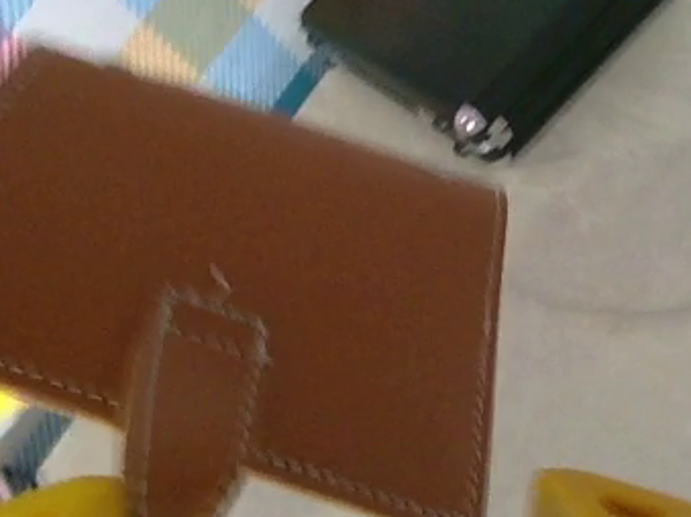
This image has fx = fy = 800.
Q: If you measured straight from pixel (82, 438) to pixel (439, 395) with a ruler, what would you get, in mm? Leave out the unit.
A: 677
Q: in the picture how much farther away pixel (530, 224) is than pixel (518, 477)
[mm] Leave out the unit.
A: 87
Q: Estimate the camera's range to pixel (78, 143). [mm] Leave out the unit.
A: 145
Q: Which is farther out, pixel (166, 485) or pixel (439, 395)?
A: pixel (439, 395)
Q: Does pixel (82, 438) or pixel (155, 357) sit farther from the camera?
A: pixel (82, 438)
